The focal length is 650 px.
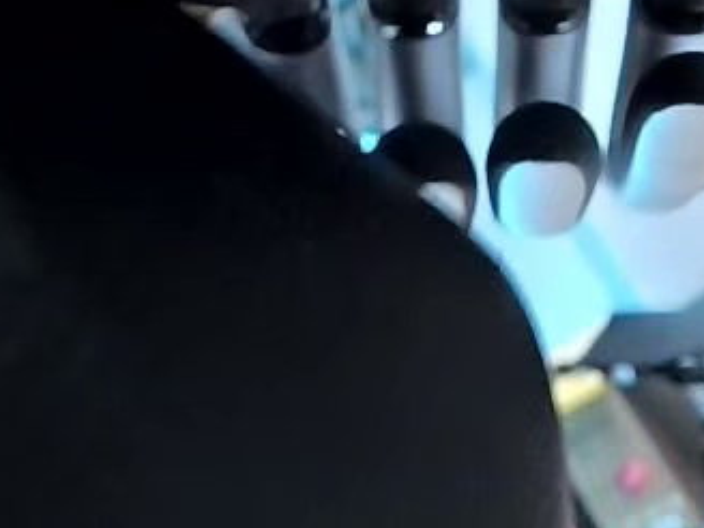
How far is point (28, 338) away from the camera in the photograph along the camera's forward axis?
1.91 inches

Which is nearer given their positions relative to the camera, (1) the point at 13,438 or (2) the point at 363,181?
(1) the point at 13,438

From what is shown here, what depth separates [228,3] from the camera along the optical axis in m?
0.069

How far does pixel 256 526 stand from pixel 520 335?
0.124ft

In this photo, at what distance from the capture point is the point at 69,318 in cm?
5.0

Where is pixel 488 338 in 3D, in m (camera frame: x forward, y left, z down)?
(0.072, -0.015, 0.008)

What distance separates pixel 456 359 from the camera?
0.222ft

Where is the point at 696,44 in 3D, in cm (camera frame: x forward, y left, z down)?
(9.1, -5.2, -3.3)

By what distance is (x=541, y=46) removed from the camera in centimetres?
10.6

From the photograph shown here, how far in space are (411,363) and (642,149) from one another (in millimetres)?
61

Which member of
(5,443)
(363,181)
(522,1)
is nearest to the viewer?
(5,443)

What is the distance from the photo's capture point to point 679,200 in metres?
0.105

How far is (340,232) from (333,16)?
0.063 metres

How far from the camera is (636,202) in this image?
0.107 m

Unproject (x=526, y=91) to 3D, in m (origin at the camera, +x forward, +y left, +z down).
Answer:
(0.113, -0.032, -0.031)

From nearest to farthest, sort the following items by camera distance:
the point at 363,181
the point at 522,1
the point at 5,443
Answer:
the point at 5,443 < the point at 363,181 < the point at 522,1

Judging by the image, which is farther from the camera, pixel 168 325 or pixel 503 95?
pixel 503 95

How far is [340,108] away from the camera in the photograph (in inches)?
4.37

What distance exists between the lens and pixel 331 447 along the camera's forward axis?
0.188ft

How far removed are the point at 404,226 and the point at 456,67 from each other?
0.050 m

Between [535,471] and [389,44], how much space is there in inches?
2.70

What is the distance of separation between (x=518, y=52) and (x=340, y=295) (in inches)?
2.67

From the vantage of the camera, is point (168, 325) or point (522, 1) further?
point (522, 1)
